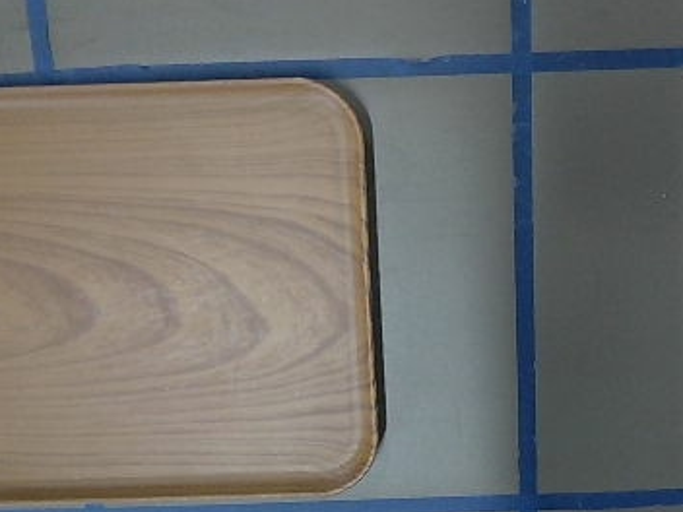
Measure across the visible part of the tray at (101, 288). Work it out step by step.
Real size ≈ 22.4 cm
Opposite edges: (92, 86), (104, 497)
Size in the image = √((104 − 92)² + (497 − 86)²) = 411 px
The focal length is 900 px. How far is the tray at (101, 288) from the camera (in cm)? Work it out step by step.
Distance from the camera = focal length × real size ÷ size in the image = 900 × 22.4 ÷ 411 = 49.1 cm
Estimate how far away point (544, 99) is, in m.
0.458
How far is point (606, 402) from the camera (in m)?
0.488
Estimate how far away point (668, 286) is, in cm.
47.6
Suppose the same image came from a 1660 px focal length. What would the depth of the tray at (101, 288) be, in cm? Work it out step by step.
Distance from the camera = focal length × real size ÷ size in the image = 1660 × 22.4 ÷ 411 = 90.5 cm
